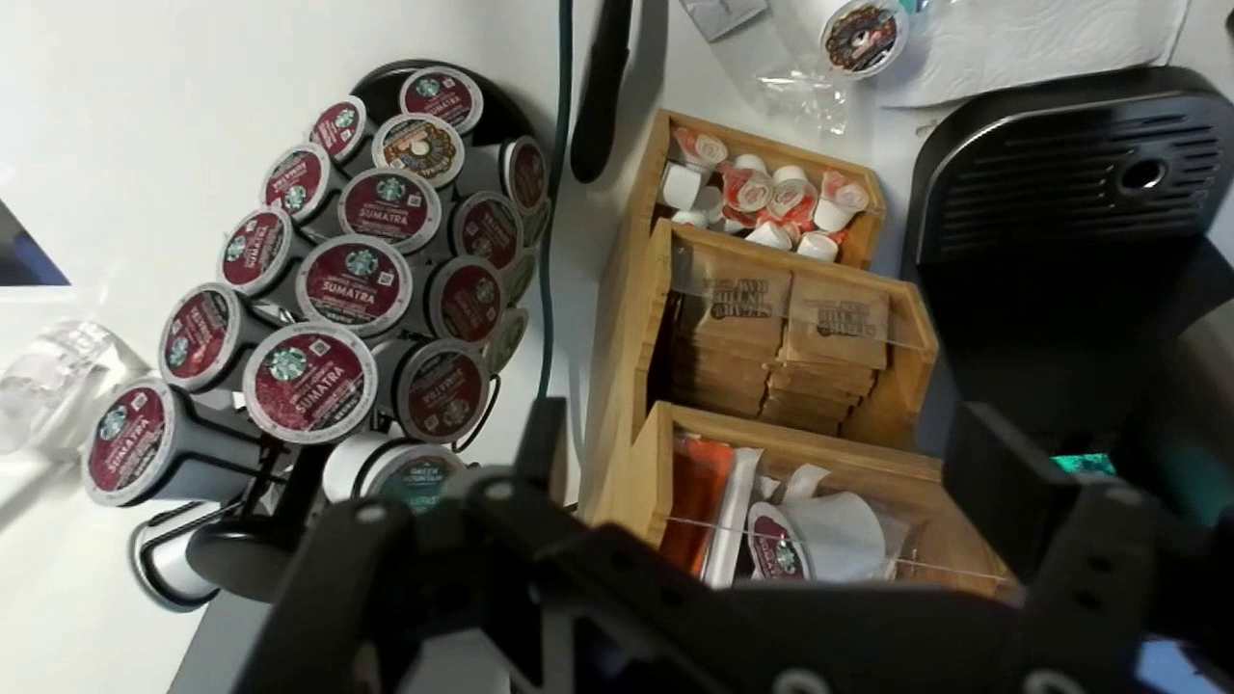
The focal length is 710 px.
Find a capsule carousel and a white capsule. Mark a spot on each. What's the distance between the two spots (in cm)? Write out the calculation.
Capsule carousel: at (357, 279), depth ≈ 32.8 cm
White capsule: at (830, 534), depth ≈ 30.9 cm
Difference in the image plane ≈ 24.2 cm
Depth difference = 32.8 − 30.9 = 1.9 cm
Distance = √(difference in the image plane² + depth difference²) = √(24.2² + 1.9²) = 24.3 cm
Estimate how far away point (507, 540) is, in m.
0.104
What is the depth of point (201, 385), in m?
0.306
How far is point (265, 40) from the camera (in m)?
0.487
